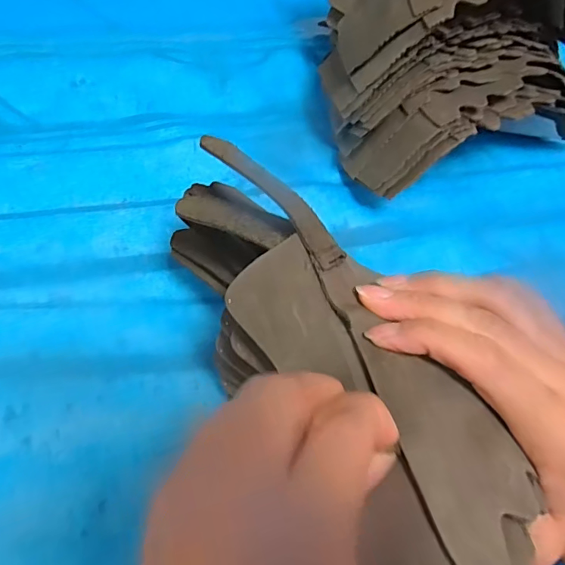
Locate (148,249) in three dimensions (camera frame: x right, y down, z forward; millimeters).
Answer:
(-93, -23, 303)

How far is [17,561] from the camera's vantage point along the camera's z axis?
8.19 inches

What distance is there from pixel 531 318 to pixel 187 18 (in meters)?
0.443

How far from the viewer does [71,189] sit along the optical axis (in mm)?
316

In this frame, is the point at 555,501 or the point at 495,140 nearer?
the point at 555,501

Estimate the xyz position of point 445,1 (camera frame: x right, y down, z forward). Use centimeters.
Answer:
(10.7, -18.7, 30.0)

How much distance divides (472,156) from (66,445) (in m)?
0.377

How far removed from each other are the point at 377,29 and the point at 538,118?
0.162 m

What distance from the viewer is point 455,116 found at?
32.5 centimetres

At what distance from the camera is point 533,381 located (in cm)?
19.4

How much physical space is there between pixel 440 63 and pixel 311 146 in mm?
113

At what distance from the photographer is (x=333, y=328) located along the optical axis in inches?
8.28

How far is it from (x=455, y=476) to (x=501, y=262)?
21.6 cm

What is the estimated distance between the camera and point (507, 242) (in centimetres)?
36.3

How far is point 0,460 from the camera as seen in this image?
8.80 inches

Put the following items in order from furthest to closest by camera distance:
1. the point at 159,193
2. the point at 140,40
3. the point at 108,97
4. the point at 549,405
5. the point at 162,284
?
the point at 140,40 → the point at 108,97 → the point at 159,193 → the point at 162,284 → the point at 549,405

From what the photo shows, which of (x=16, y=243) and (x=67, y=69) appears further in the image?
(x=67, y=69)

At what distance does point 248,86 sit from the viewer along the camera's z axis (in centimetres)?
41.7

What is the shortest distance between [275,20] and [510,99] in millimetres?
278

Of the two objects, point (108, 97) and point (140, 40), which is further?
point (140, 40)

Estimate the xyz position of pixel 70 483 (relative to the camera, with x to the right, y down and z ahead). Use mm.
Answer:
(-106, 98, 226)

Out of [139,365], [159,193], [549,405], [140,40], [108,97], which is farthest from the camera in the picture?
[140,40]

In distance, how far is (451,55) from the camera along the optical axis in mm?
338
